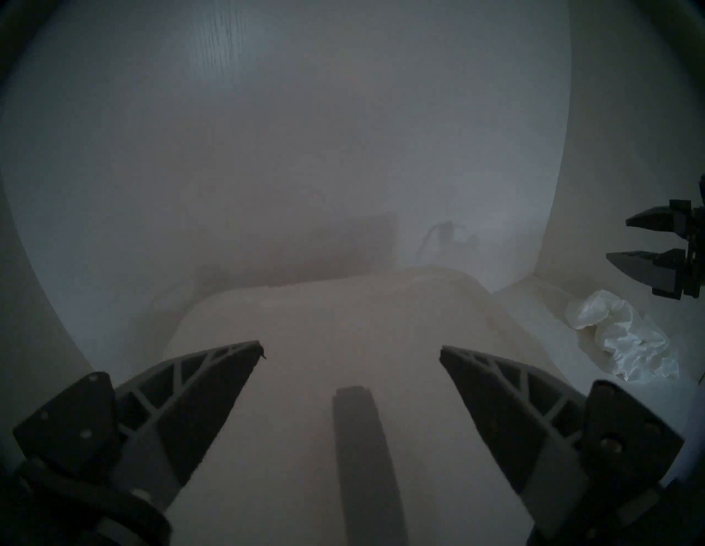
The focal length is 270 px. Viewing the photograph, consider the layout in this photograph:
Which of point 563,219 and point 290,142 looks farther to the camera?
point 563,219

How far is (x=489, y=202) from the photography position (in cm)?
50.5

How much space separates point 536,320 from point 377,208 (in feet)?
1.49

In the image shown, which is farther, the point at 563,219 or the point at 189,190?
the point at 563,219

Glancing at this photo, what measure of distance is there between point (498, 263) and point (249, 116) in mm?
592

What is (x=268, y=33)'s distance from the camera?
0.24m

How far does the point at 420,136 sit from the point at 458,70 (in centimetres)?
11.7

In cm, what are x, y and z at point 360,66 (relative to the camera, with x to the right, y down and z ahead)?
(1.2, -24.6, 29.5)

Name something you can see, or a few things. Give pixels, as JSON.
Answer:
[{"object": "handle", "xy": [363, 457]}]

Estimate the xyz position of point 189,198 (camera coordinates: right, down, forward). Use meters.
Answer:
(-0.178, -0.081, 0.279)

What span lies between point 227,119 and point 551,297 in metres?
0.77

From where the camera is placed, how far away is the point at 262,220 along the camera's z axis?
12.90 inches

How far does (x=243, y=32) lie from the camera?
0.23 metres

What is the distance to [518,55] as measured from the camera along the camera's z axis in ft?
1.25

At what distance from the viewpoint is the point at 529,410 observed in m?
0.06

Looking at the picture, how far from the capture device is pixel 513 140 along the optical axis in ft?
1.52

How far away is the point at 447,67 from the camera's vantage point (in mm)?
343

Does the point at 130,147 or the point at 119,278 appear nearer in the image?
the point at 130,147
